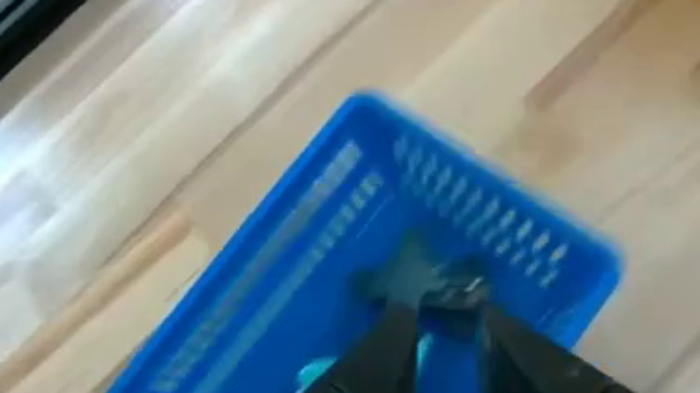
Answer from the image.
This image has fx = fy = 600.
Depth of pixel (296, 317) from the viewer (m)? Leave out the unit.
0.253
Pixel (82, 58) is how far from the camera (m)? Leave out the unit.
0.357
Which one is closer up, pixel (585, 180) or pixel (251, 63)?
pixel (585, 180)
